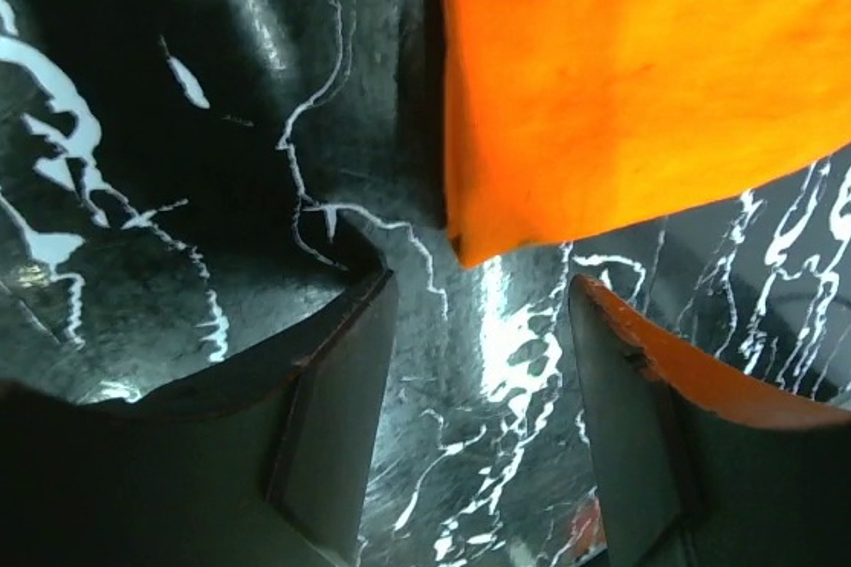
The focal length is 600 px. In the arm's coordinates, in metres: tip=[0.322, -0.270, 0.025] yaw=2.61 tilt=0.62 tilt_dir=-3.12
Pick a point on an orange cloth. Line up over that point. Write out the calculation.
Orange cloth: pixel (686, 16)
Where the gripper would land: (452, 259)
Offset right in the picture ~ 0.051 m
Offset up in the picture ~ 0.063 m
Picture right, in the arm's axes = (cos(yaw), sin(yaw)) = (cos(2.61), sin(2.61)) = (-0.862, 0.507)
Picture up, in the arm's axes = (-sin(yaw), cos(yaw)) = (-0.507, -0.862)
Move = offset right * picture right + offset up * picture up = 0.051 * (-0.862, 0.507) + 0.063 * (-0.507, -0.862) = (-0.076, -0.028) m
Goal = tip + move = (0.322, -0.270) + (-0.076, -0.028) = (0.246, -0.298) m
Distance to move = sqrt((-0.076)**2 + (-0.028)**2) = 0.081 m
Already lined up (within 0.02 m)? 0.081 >= 0.02, so no
